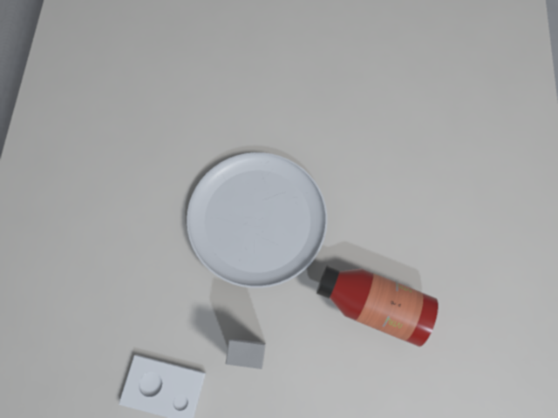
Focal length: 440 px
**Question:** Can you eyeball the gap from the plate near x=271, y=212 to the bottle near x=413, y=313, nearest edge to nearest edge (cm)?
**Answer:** 1.5 centimetres.

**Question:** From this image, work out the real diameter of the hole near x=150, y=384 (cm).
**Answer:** 2.2 centimetres.

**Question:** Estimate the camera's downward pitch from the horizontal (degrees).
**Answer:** 74 deg.

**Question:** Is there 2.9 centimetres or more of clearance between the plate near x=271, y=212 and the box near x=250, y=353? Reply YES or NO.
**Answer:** YES.

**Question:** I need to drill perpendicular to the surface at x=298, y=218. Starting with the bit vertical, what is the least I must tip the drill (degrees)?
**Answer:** 0 deg.

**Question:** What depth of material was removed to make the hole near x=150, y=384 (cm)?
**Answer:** 0.6 centimetres.

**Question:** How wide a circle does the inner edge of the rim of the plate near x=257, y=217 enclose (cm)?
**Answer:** 14.3 centimetres.

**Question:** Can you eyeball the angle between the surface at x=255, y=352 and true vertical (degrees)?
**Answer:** 90 deg.

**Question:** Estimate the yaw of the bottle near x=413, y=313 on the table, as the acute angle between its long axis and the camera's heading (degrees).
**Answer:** 72 deg.

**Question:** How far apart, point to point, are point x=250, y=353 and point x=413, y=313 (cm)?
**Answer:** 15.2 centimetres.

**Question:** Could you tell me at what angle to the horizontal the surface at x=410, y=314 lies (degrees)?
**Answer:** 8 deg.

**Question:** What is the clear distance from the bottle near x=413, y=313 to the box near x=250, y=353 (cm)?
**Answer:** 6.7 centimetres.

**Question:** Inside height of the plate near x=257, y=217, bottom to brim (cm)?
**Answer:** 1.0 centimetres.

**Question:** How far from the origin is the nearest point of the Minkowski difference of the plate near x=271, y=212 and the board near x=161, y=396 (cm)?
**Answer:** 8.8 centimetres.

